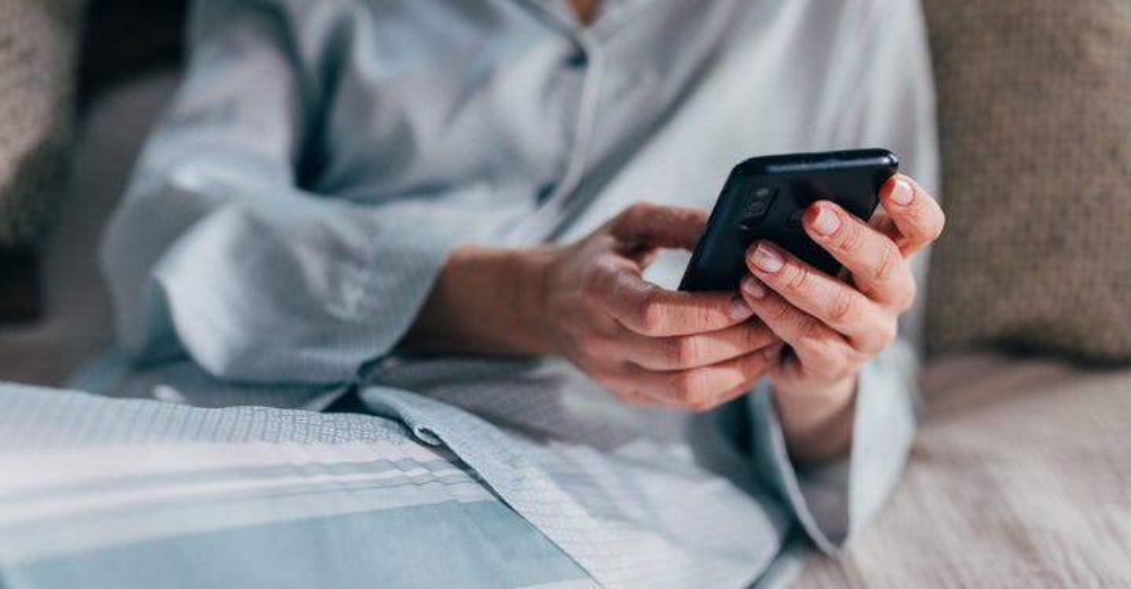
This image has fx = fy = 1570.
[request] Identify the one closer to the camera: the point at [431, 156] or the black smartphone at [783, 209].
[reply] The black smartphone at [783, 209]
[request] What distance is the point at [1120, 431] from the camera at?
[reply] 93.3 centimeters
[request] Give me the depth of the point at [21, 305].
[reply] 106.4 centimeters
